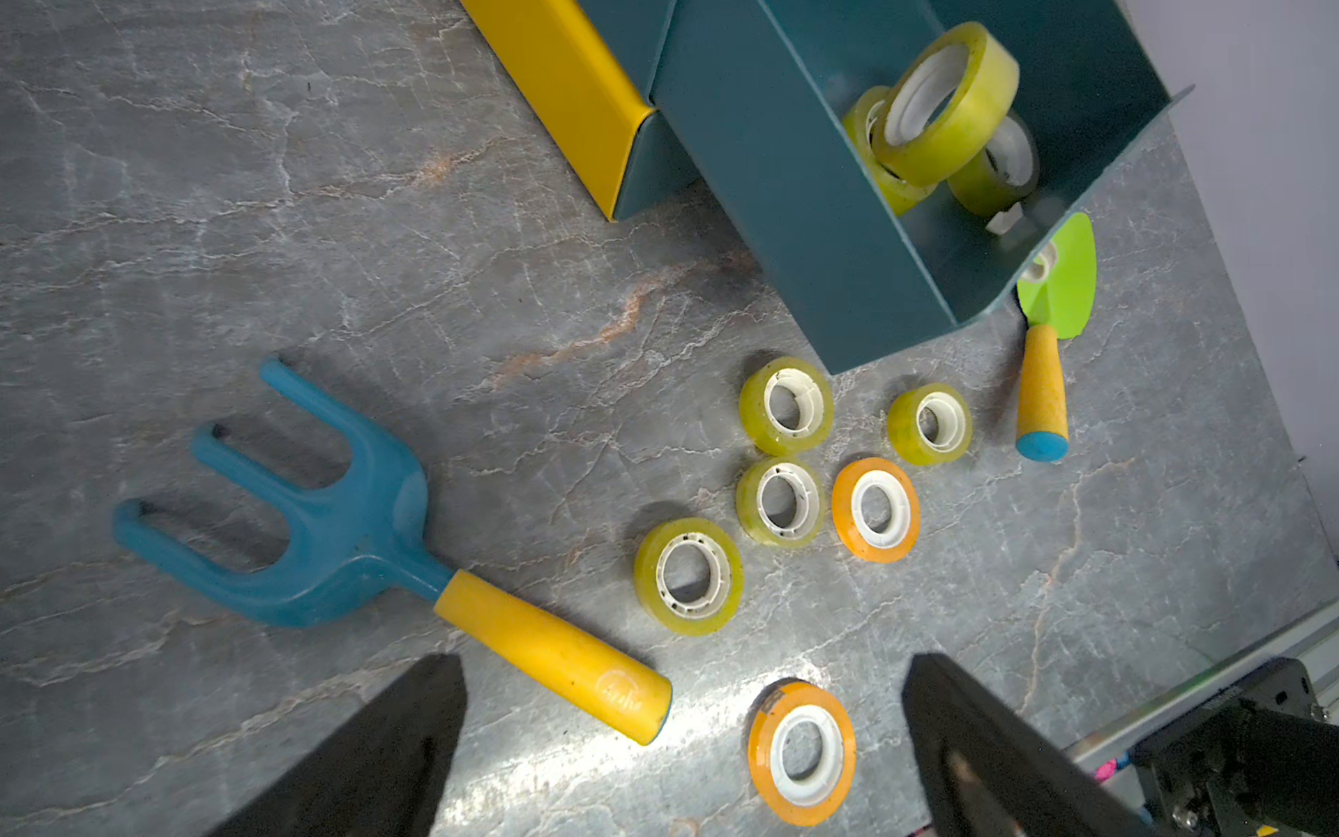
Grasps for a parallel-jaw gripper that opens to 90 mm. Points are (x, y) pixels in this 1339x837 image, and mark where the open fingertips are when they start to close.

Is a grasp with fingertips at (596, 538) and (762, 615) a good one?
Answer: Yes

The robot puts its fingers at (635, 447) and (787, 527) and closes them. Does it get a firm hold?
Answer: No

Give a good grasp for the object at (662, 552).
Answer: [[663, 483], [712, 665]]

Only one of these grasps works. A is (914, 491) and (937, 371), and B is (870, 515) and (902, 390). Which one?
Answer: A

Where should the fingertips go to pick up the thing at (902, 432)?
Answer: [[908, 373], [940, 483]]

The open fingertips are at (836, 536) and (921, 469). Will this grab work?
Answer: No

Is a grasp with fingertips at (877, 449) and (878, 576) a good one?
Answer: Yes

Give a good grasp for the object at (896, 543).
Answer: [[863, 440], [882, 582]]

